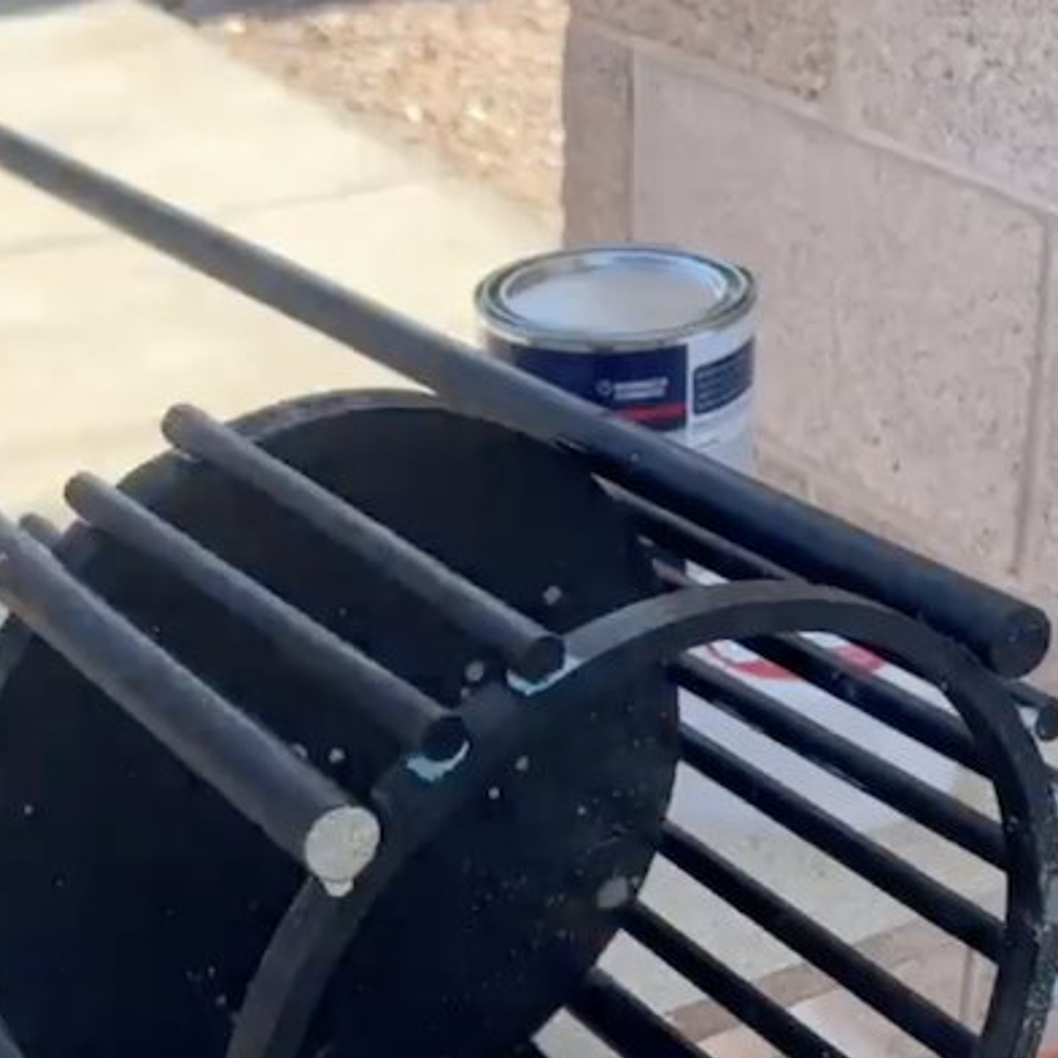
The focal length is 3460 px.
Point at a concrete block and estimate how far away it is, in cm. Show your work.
Pixel: (862, 303)
Endpoints: (651, 60), (1013, 551)
Size in pixels = sqrt((1013 - 651)**2 + (551 - 60)**2) = 610 px
True size ~ 29.7 cm
Depth = focal length * true size / size in pixels = 3460 * 29.7 / 610 = 168.5 cm
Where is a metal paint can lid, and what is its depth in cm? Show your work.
Pixel: (614, 298)
Endpoints: (476, 303), (754, 292)
Size in pixels = sqrt((754 - 476)**2 + (303 - 292)**2) = 278 px
True size ~ 12.1 cm
Depth = focal length * true size / size in pixels = 3460 * 12.1 / 278 = 150.6 cm
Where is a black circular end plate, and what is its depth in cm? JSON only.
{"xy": [203, 889], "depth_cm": 116.9}
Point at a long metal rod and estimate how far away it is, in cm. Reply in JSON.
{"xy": [538, 411], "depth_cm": 119.4}
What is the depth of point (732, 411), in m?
1.44
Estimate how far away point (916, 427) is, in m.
1.67
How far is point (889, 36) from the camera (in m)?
1.62
